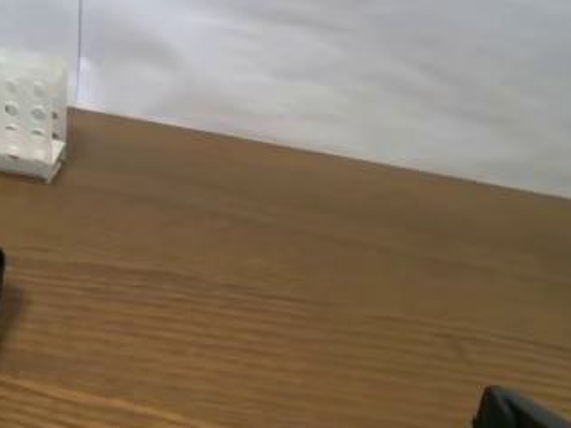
Question: Based on this photo, what's the distance between the surface at 368,405 and the surface at 129,4, in centimeters? Round it.
Answer: About 44 centimeters

Question: Based on this photo, what's the distance between the surface at 393,61 and the surface at 523,148, in centimeters? Round it.
Answer: About 17 centimeters

Question: Based on this photo, what's the distance between the surface at 407,257 and the surface at 209,252, in centimeters? Round it.
Answer: About 17 centimeters

Question: Is the surface at 523,148 farther from the camera than the surface at 209,252?
Answer: Yes

Question: Is the surface at 413,382 set back farther from the camera than the surface at 407,257?
Answer: No

Question: Compute the depth of the surface at 368,405 in camera coordinates. Report lengths in centimeters. Round it.
Answer: About 35 centimeters

Question: Tell me if the surface at 129,4 is beyond 100 centimeters from the camera.
Answer: No

Question: Tell me how far into the scene the surface at 393,61 sits, measured from the camera. Report lengths in centimeters. Round it.
Answer: About 61 centimeters

